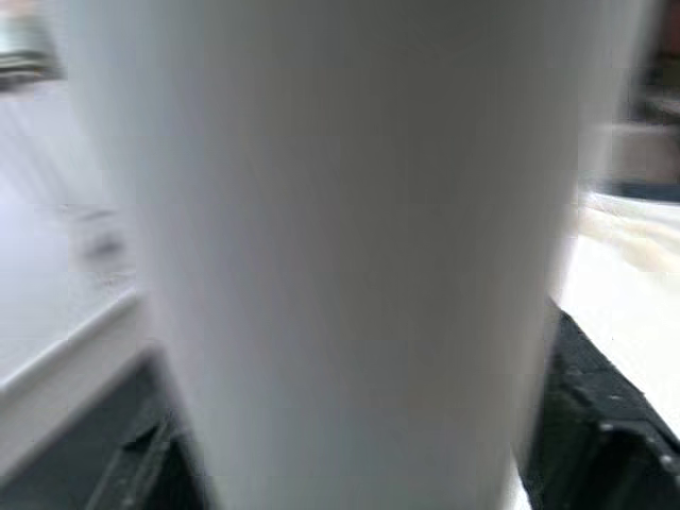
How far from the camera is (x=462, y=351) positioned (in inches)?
2.24

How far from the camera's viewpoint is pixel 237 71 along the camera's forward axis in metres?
0.046

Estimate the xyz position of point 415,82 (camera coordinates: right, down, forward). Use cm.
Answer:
(0.8, -1.7, 4.4)

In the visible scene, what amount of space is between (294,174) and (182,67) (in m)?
0.016

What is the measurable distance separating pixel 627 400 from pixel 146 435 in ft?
0.237

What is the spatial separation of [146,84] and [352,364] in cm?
4.2

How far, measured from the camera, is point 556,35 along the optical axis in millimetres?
43

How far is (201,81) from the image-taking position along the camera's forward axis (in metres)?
0.046

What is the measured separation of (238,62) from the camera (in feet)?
0.149

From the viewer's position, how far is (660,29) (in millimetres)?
838

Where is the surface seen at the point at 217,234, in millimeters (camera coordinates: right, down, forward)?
(-15, -2, 53)

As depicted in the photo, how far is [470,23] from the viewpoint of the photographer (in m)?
0.042

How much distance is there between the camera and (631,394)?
6.5cm

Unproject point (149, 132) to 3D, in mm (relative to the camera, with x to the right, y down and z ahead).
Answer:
(-22, -14, 50)

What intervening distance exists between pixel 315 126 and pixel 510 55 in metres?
0.021

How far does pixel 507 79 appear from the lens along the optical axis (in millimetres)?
44
